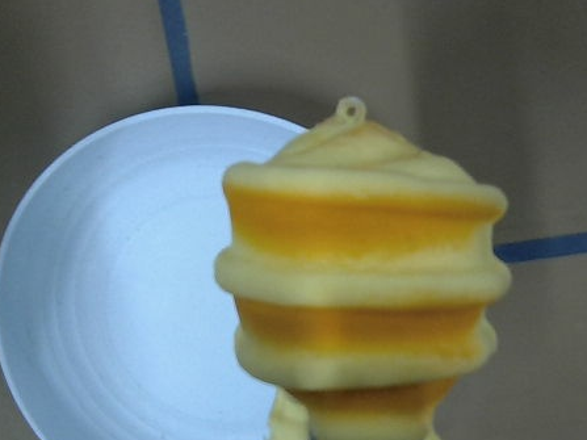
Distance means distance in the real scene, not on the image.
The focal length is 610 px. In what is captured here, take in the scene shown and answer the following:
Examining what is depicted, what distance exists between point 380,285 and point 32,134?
0.220 metres

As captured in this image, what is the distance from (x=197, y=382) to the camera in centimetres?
30.4

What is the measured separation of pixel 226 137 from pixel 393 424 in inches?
6.46

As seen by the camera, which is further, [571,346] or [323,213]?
[571,346]

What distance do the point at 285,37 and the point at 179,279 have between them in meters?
0.122

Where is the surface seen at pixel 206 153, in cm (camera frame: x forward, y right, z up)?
(27.2, -3.8, 3.0)

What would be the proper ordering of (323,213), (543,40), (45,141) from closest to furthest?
(323,213)
(543,40)
(45,141)

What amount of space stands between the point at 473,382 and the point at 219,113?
176 millimetres

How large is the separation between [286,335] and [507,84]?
18.7 centimetres

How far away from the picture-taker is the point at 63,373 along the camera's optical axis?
301mm

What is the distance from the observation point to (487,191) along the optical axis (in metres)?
0.126

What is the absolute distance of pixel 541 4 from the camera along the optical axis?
255mm

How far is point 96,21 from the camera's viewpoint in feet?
0.887

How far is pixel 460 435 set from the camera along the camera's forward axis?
0.302 metres

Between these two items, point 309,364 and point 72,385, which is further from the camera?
point 72,385

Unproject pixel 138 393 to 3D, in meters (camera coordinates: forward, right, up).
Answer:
(0.307, -0.077, -0.087)

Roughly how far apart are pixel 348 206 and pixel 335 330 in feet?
0.083

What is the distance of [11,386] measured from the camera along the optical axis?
0.284 metres

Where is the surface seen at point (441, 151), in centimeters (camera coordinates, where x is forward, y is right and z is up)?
(27.2, 6.6, 3.1)

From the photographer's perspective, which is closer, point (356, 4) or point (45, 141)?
point (356, 4)

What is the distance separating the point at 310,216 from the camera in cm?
11.9

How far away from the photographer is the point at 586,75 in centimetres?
26.0

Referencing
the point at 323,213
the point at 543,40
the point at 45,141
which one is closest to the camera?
the point at 323,213
